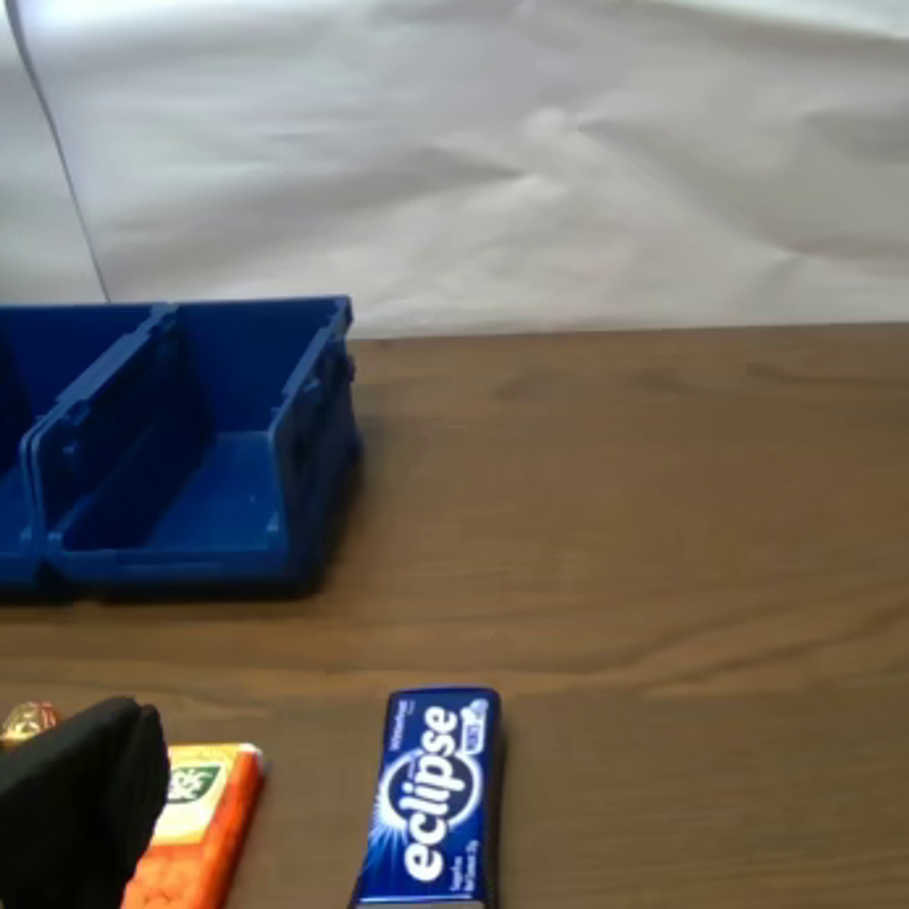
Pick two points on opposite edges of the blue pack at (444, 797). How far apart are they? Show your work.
Physical span ≈ 3.7 cm
Edge pixels: (376, 796), (497, 799)
Span in the image = √((497 - 376)² + (799 - 796)²) = 121 px
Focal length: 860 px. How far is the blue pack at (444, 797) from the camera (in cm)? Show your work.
Depth = focal length · physical span / span in the image = 860 · 3.7 / 121 = 26.3 cm
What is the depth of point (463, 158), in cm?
55.9
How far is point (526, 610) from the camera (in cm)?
36.9
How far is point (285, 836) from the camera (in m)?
0.28
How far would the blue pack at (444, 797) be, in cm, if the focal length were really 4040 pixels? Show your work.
Depth = focal length · physical span / span in the image = 4040 · 3.7 / 121 = 123.5 cm
